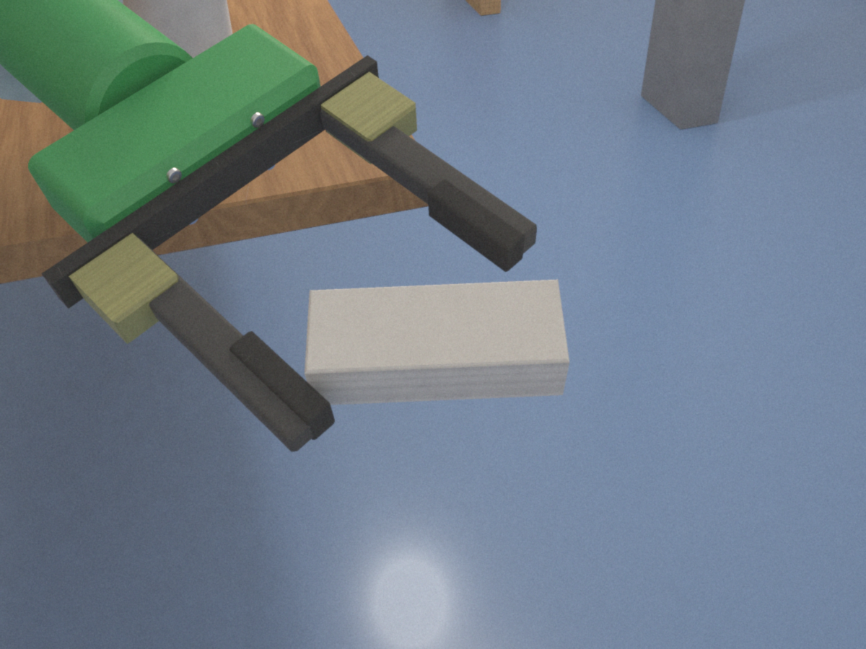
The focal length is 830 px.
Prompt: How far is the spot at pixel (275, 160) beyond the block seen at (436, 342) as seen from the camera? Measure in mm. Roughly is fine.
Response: 60 mm

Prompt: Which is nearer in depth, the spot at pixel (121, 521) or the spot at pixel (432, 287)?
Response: the spot at pixel (432, 287)

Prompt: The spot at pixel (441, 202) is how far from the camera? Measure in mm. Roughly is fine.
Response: 261 mm

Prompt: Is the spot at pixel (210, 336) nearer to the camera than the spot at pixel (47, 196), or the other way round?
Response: the spot at pixel (210, 336)

